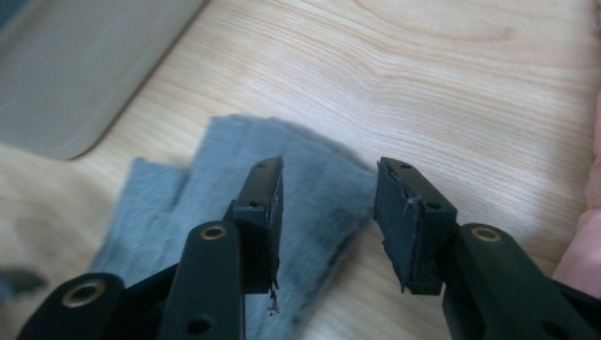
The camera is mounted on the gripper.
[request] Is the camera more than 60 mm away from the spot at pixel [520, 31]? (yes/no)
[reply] Yes.
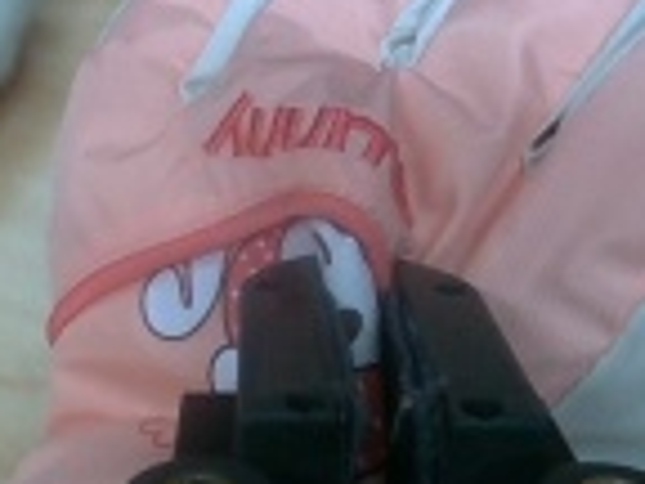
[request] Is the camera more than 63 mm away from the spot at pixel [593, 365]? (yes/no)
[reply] Yes.
